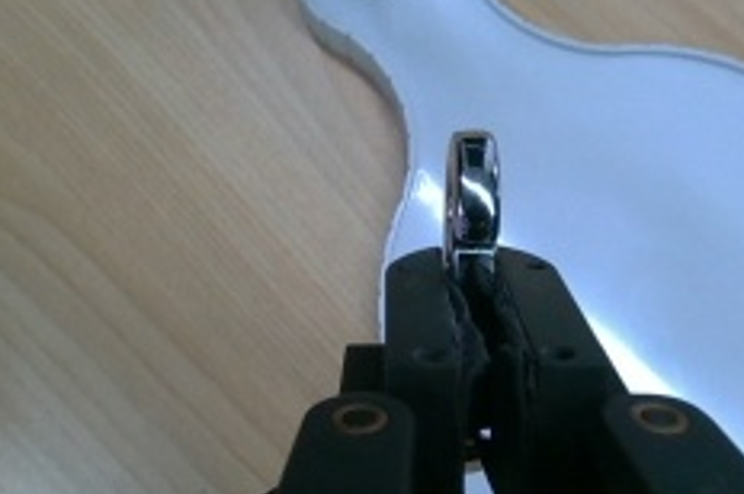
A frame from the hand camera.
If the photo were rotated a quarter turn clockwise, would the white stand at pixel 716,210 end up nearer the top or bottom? Bottom.
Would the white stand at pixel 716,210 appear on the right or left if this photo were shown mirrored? Left.
